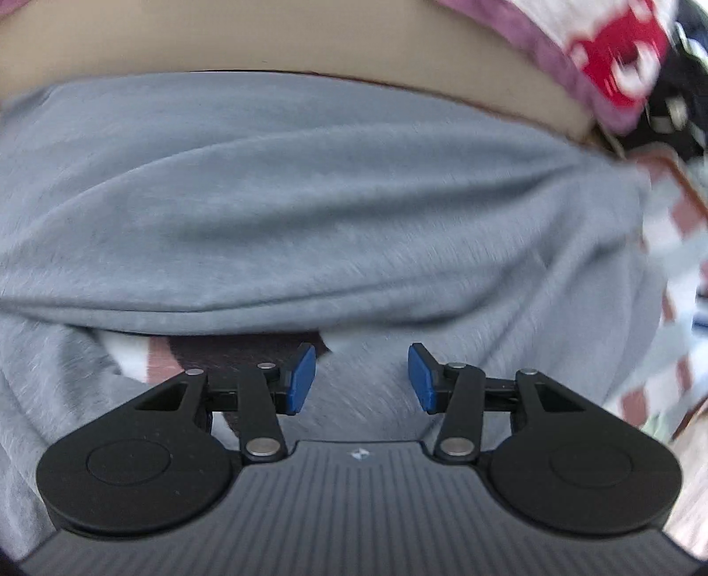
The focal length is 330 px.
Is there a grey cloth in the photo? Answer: Yes, a grey cloth is visible in the photo.
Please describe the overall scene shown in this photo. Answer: A rumpled piece of grey fabric lies across most of the view, with a beige surface behind it and patterned material partly visible around it. A black gripper with two blue-tipped fingers extends into the view from the bottom edge. A white, pink and red item and some dark objects appear blurred in the upper right corner.
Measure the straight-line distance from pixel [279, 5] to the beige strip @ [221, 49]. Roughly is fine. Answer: They're about 89mm apart.
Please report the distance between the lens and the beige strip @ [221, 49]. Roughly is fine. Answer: 301mm.
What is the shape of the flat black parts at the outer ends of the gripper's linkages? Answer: The flat black parts are rounded, resembling discs.
